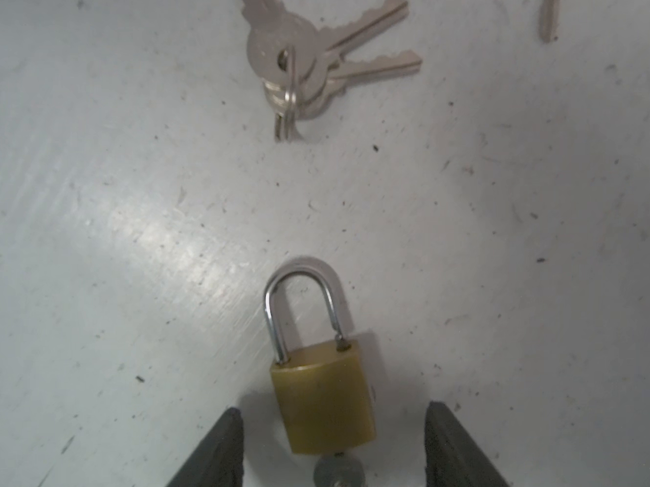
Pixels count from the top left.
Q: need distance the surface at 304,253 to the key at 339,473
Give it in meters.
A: Roughly 0.061 m
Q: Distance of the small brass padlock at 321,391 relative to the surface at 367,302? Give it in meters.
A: Roughly 0.026 m
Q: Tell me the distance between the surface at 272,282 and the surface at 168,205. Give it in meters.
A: Roughly 0.034 m
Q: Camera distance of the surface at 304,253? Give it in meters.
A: Roughly 0.089 m
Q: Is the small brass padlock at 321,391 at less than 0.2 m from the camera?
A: Yes
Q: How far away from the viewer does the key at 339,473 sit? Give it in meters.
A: Roughly 0.095 m
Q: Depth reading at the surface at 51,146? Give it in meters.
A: Roughly 0.085 m
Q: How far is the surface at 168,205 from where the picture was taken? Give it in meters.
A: Roughly 0.087 m
